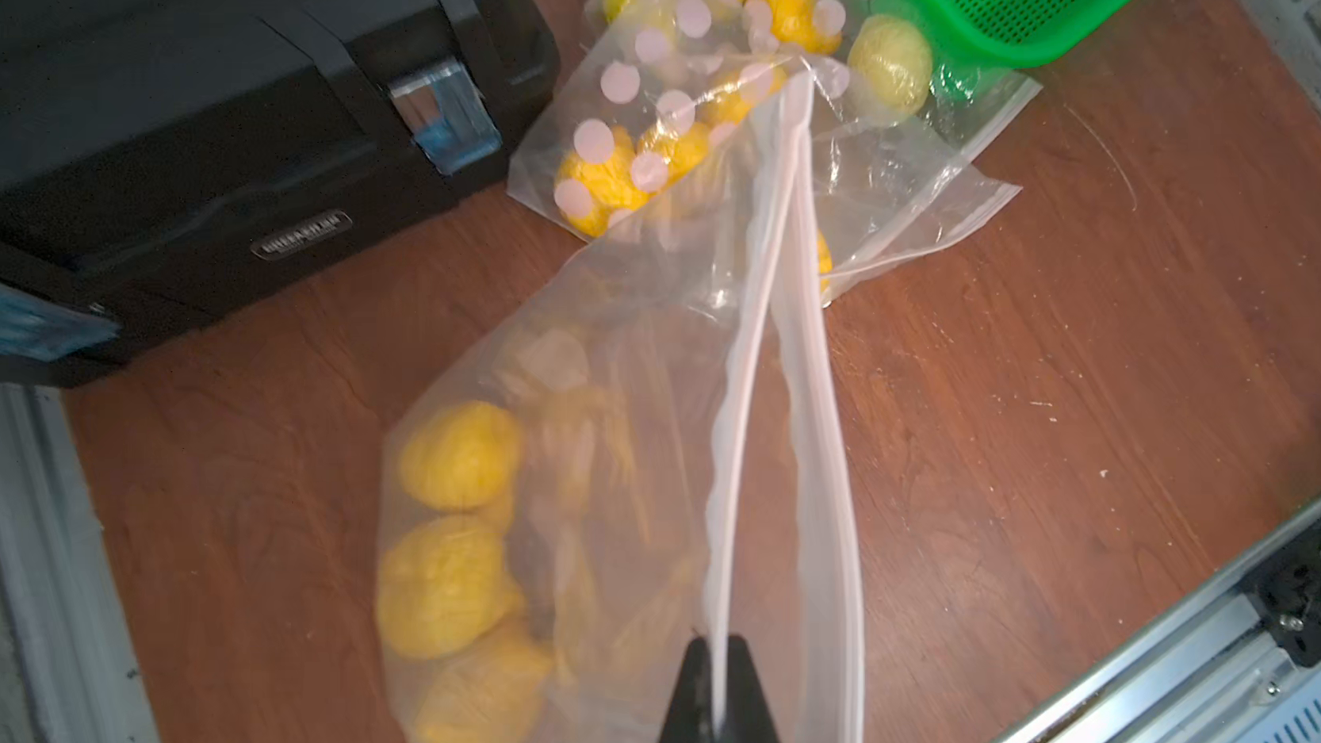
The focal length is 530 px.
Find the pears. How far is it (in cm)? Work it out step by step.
Pixel: (455, 453)
Edge pixels: (433, 420), (495, 499)
Apparent size = √((495 − 433)² + (499 − 420)²) = 100 px
Real size ≈ 6.3 cm
Depth = focal length × real size / apparent size = 530 × 6.3 / 100 = 33.4 cm
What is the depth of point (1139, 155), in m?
0.51
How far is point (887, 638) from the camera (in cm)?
40.1
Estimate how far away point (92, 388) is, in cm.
38.8
